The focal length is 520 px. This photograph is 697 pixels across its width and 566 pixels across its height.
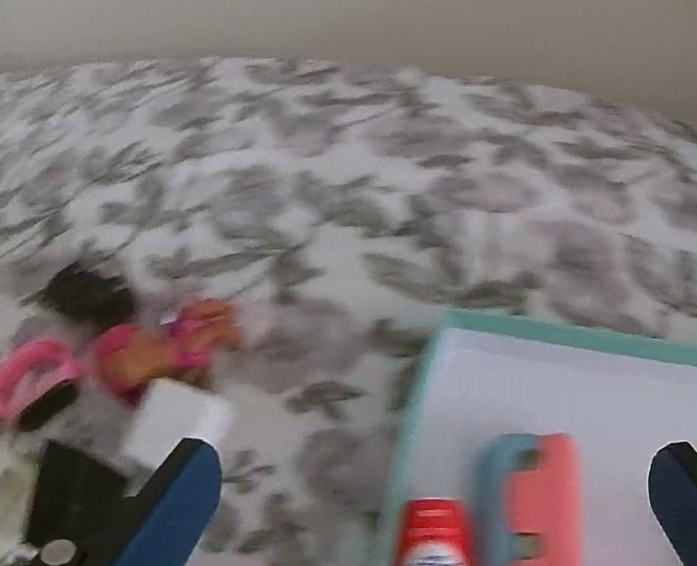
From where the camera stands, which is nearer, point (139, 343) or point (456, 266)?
point (139, 343)

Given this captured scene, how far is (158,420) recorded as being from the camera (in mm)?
221

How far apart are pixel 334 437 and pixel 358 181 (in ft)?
0.585

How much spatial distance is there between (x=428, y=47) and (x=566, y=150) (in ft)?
0.601

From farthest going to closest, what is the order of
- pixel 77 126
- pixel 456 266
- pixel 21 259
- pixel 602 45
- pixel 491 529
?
1. pixel 77 126
2. pixel 602 45
3. pixel 21 259
4. pixel 456 266
5. pixel 491 529

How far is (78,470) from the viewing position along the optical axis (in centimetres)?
19.3

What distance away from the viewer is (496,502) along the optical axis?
18.8 cm

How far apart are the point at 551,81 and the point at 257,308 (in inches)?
13.64

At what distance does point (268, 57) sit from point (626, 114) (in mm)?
358

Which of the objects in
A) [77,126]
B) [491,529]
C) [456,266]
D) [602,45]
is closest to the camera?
[491,529]

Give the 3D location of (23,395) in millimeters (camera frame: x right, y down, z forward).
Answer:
(-200, 66, 265)

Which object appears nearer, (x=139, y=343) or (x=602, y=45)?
(x=139, y=343)

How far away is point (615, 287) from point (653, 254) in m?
0.038

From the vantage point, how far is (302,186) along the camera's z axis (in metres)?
0.347

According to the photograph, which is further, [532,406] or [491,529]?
[532,406]

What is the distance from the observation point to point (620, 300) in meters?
0.265

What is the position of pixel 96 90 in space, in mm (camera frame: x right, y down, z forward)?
(-284, -208, 494)

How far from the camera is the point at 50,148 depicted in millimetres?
433

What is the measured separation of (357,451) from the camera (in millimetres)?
231

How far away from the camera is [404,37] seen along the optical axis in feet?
1.486

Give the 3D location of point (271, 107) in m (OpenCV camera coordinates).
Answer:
(-0.069, -0.147, 0.419)

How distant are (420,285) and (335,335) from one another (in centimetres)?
5.6

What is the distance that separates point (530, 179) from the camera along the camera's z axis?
0.334 meters
